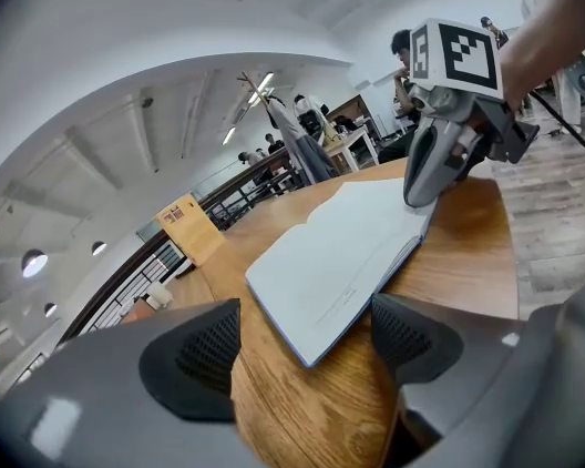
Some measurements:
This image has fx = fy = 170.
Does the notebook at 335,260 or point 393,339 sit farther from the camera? Probably the notebook at 335,260.
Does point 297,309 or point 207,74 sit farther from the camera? Probably point 207,74.
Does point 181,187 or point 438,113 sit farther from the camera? Probably point 181,187.
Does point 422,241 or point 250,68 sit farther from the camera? Probably point 250,68.
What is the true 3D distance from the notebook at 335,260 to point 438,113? About 19.8 centimeters, straight-line.
